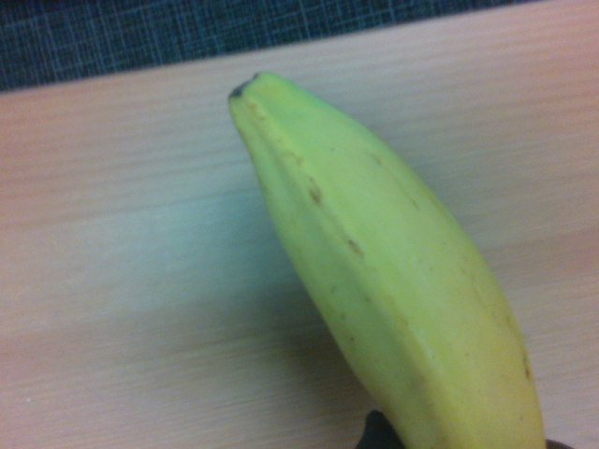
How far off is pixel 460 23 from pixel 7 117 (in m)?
0.145

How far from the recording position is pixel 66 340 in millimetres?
178

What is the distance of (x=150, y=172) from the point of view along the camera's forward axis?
0.179 meters

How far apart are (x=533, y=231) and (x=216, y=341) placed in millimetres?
106

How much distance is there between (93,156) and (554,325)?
154mm

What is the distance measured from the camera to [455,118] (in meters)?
0.183

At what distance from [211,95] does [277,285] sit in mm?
64

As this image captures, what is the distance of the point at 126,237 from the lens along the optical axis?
179 millimetres

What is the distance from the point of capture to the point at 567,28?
0.607ft

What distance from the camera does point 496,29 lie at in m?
0.184

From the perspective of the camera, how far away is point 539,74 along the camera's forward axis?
0.184 meters

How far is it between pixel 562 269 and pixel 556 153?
3.7 cm

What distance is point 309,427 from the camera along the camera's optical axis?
17.8cm

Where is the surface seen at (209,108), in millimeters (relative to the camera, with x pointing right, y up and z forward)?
(-29, 35, 179)

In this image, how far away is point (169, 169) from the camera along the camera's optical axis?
7.06 inches

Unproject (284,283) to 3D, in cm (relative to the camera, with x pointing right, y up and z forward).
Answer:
(-0.5, -2.1, 18.0)

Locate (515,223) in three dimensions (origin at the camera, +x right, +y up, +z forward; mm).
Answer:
(68, -1, 182)
